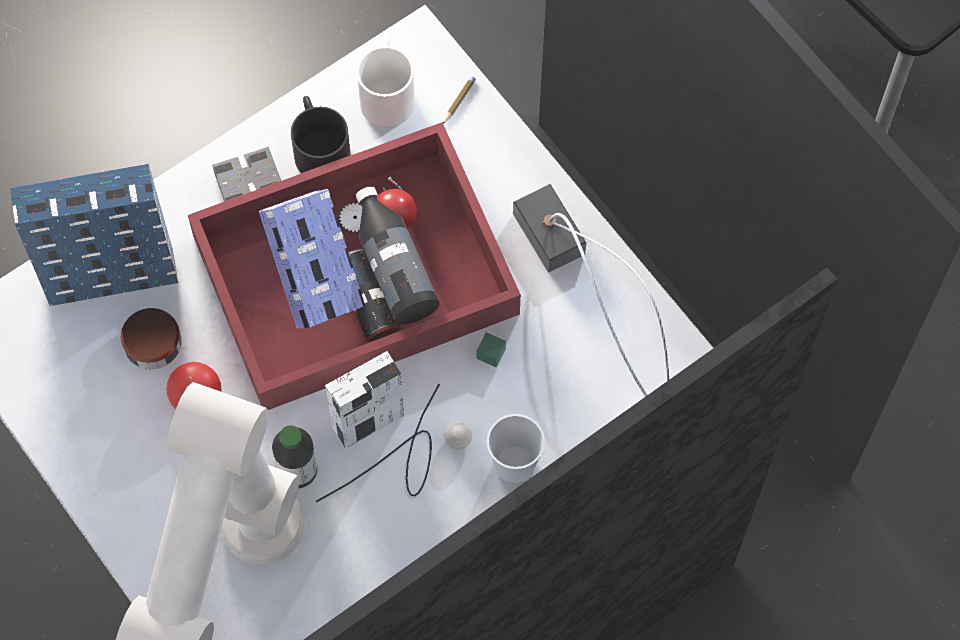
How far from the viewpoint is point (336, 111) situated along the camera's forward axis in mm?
3509

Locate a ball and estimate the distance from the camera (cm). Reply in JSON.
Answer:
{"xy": [458, 435], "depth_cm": 336.1}

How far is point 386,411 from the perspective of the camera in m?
3.355

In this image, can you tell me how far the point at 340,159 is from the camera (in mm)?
3485

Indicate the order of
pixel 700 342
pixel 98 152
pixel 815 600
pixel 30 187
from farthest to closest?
pixel 98 152 → pixel 815 600 → pixel 700 342 → pixel 30 187

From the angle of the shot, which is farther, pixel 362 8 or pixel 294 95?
pixel 362 8

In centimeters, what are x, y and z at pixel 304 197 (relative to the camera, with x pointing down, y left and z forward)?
(-17.4, 25.0, 337.7)

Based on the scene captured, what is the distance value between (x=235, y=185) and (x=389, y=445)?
461mm

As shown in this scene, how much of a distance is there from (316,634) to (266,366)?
75.4 centimetres

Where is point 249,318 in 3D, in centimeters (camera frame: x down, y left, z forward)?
(-0.2, 33.7, 346.7)

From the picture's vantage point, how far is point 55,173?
435.5 cm

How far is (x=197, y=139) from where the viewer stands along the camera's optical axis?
14.380 feet

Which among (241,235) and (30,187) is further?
(241,235)

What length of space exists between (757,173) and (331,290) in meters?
0.702

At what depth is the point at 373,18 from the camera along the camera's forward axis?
4.481 metres

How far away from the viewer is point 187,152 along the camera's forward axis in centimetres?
437.3

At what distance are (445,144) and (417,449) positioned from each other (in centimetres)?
45.7

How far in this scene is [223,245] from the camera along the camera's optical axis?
138.23 inches

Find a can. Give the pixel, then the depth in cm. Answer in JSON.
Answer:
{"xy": [374, 300], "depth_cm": 342.1}
